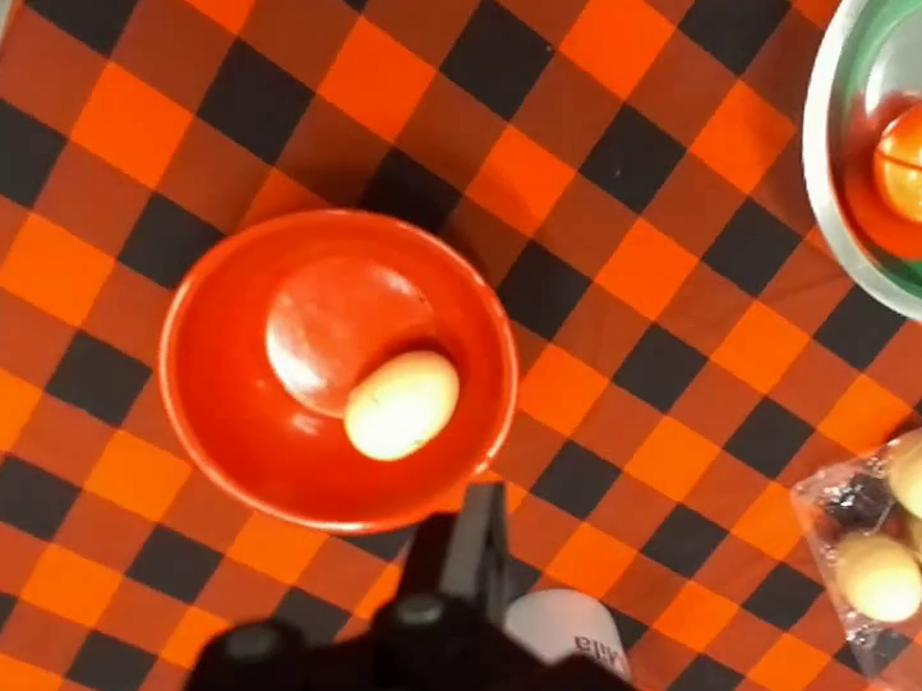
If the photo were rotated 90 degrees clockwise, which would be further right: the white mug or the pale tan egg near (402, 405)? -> The pale tan egg
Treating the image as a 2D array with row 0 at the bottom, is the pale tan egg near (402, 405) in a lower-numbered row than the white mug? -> No
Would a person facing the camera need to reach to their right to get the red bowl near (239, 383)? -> Yes
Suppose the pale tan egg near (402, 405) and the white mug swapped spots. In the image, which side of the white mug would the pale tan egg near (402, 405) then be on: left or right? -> Right
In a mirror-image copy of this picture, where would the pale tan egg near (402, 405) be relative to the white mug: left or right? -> Right
